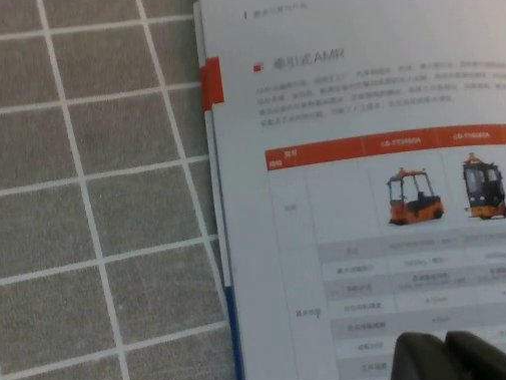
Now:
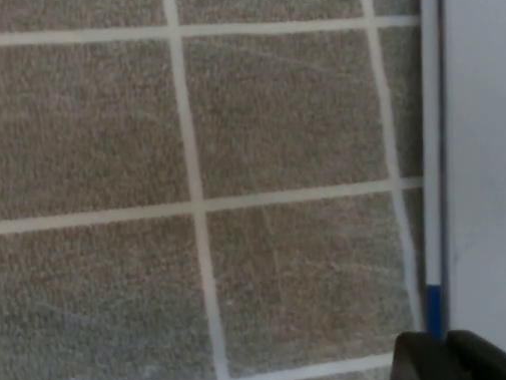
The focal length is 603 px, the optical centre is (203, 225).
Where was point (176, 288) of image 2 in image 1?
[91, 302]
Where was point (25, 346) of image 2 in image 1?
[15, 338]
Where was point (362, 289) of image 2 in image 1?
[192, 293]
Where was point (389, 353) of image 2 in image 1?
[209, 324]
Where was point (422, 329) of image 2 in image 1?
[227, 310]
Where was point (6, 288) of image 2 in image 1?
[3, 311]
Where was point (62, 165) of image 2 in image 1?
[28, 248]
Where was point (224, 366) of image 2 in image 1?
[120, 339]
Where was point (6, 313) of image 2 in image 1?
[4, 323]
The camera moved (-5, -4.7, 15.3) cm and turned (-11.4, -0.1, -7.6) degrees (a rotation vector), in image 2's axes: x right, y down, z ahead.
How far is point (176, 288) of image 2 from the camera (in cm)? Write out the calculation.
Match in image 1: (91, 302)
Lens distortion: small
Corrected for the turn = (91, 302) rotated by (11.4, 0.1, 7.6) degrees = (91, 167)
Parallax in y = 167 - 288 = -121 px
Pixels from centre = 167 - 225 = -58 px
Depth = (focal length * move down - pixels from centre * move ahead) / parallax = (603 * (-4.7) - (-58) * 15.3) / (-121) = (-2834.1 - (-887.4)) / (-121) = -1946.7 / (-121) = 16.1 cm
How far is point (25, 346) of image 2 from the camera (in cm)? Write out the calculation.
Match in image 1: (15, 338)
Lens distortion: small
Corrected for the turn = (15, 338) rotated by (11.4, 0.1, 7.6) degrees = (13, 192)
Parallax in y = 192 - 346 = -154 px
Pixels from centre = 192 - 225 = -33 px
Depth = (focal length * move down - pixels from centre * move ahead) / parallax = (603 * (-4.7) - (-33) * 15.3) / (-154) = (-2834.1 - (-504.9)) / (-154) = -2329.2 / (-154) = 15.1 cm
